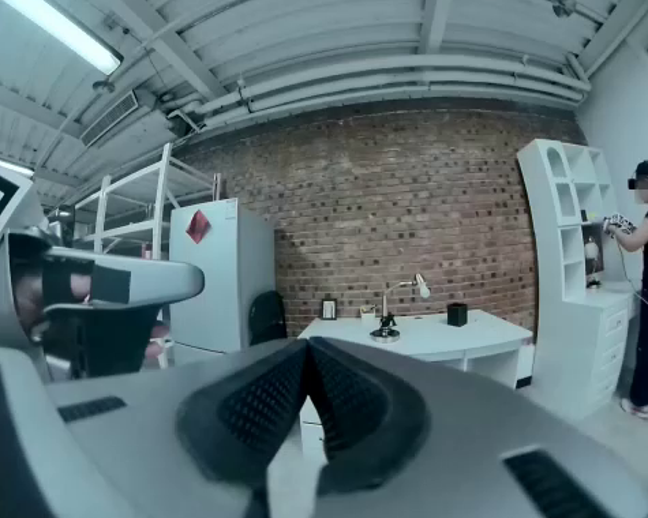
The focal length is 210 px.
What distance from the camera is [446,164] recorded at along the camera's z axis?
1427 mm

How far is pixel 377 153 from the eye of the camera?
1517 millimetres

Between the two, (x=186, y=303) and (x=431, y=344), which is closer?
(x=431, y=344)

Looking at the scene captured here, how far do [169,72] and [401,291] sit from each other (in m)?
2.797

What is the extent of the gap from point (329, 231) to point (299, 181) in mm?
489

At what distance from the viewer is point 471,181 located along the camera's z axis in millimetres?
1392

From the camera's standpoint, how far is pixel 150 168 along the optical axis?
111.1 cm

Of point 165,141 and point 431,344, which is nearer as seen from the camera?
point 431,344

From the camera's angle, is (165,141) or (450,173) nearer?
(450,173)

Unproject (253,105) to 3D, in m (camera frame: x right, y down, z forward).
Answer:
(-0.593, -1.316, 1.423)

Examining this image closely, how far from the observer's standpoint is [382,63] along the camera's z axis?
42.71 inches

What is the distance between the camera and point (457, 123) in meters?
1.407

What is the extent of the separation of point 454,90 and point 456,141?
0.469 meters

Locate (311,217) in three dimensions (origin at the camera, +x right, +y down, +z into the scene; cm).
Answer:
(-9.4, -32.6, 158.8)

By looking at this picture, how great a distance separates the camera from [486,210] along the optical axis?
137.2 cm

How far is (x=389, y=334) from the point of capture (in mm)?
1031

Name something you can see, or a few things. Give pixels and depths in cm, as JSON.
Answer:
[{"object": "lamp", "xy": [385, 333], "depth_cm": 104.0}]

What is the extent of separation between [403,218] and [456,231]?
0.418 m
